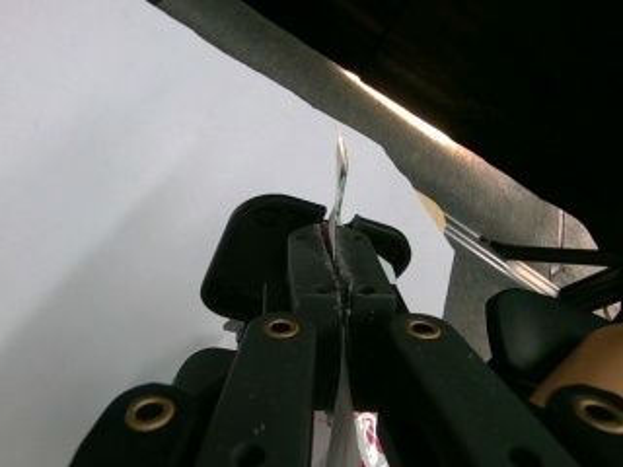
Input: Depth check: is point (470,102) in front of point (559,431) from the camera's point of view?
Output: no
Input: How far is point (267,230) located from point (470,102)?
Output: 130.7 cm
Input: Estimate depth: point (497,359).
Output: 37.6 cm
